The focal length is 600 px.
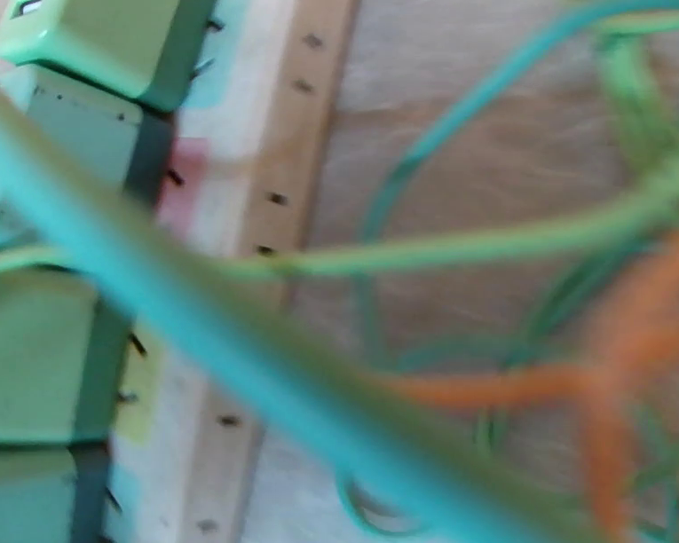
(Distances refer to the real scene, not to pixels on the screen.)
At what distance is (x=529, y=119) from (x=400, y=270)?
0.161ft

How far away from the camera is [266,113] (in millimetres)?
140

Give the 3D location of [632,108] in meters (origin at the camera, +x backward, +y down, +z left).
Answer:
(-0.124, -0.039, -0.070)

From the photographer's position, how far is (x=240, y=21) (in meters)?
0.15

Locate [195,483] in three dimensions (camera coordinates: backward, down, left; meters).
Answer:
(-0.137, 0.052, 0.034)

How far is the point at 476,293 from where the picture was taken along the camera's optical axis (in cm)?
13.7

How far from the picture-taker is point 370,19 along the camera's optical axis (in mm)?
160

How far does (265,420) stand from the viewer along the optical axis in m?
0.15

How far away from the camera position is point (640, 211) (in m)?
0.12

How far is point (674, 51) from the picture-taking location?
0.12 metres

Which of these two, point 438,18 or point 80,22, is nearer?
point 80,22

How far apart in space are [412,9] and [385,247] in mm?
69

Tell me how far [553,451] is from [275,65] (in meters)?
0.11

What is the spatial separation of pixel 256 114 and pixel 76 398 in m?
0.08

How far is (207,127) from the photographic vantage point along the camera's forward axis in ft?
0.47

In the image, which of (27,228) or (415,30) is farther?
(415,30)

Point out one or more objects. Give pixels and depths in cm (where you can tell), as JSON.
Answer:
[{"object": "teal cable", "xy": [207, 288]}, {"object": "socket", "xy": [288, 75], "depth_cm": 14.4}, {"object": "teal cube", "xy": [3, 528], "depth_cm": 10.8}]
